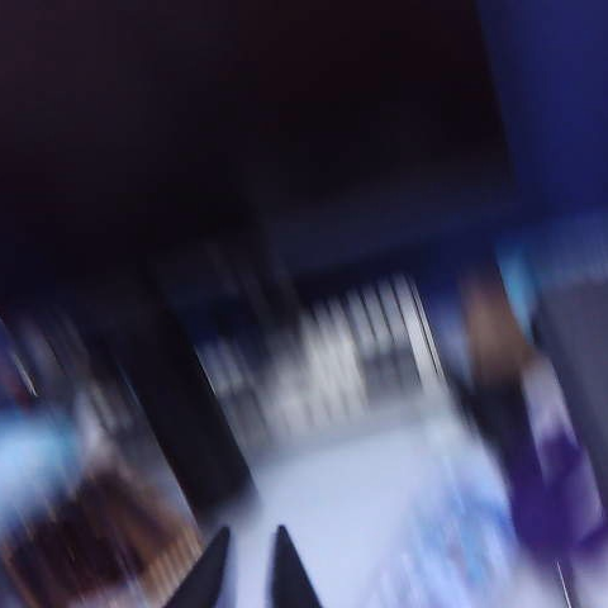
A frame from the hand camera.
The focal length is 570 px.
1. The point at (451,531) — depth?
45.3 cm
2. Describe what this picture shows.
It is a very blurred, tilted view with two dark gripper tips at the bottom, a pale surface, a row of whitish stripes, a purple shape on the right and a large dark area above.
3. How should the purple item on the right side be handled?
Since it is too blurred to identify, approach it slowly and grip it gently.
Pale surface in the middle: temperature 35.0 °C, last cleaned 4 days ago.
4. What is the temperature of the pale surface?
35.0 °C
